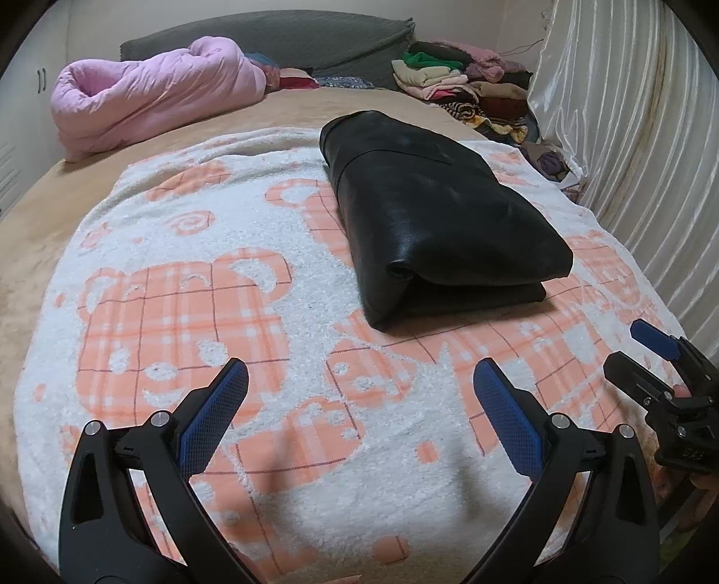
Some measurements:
- the spot at pixel x=573, y=291 camera range (millimetres): 274
- the spot at pixel x=391, y=411 depth (millimetres): 165
- depth to the spot at pixel x=261, y=279 (millimetres): 237
- the spot at pixel x=286, y=312 to the spot at pixel x=261, y=279 dist (millimetres): 46
- the spot at pixel x=382, y=341 to the spot at pixel x=138, y=161 straight line (millimetres): 704
